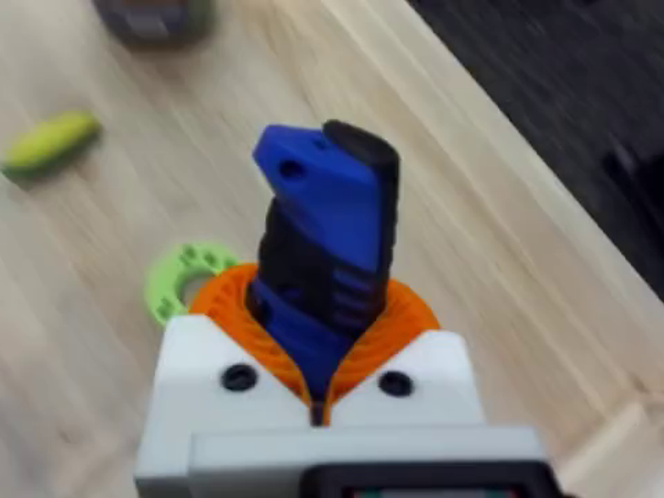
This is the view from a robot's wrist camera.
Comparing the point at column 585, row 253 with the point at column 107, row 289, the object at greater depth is the point at column 585, row 253.
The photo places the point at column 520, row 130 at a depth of 165.3 centimeters.
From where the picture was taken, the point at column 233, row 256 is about 44.3 centimeters away.
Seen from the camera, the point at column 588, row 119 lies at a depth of 171.1 centimeters.
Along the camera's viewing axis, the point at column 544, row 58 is 174.7 centimeters out.
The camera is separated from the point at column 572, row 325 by 51.2 centimeters.
